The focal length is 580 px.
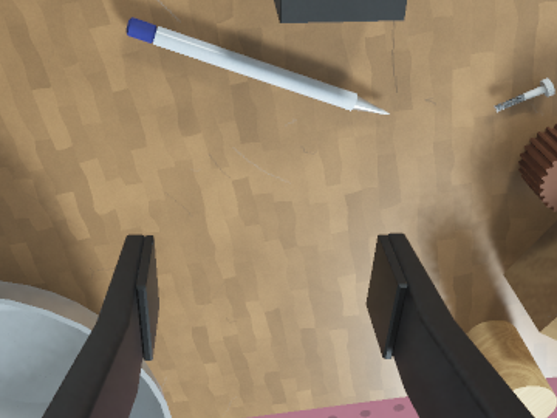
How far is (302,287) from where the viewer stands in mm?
300

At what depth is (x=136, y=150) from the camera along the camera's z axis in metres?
0.252

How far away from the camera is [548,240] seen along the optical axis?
0.287 metres

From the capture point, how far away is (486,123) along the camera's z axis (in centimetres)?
25.7

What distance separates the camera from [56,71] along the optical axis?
9.06 inches

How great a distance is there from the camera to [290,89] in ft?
0.773

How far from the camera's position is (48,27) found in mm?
220

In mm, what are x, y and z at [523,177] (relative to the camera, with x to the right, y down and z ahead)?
(108, -14, 271)

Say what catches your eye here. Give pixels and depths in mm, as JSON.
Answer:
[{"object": "bolt", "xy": [543, 89], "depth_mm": 245}, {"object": "cylinder", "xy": [515, 366], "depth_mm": 294}, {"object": "pen", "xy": [248, 65], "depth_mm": 228}]

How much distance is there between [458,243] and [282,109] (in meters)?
0.113

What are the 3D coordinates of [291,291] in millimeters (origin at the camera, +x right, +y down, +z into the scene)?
(6, 42, 301)

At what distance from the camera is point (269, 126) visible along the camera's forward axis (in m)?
0.250
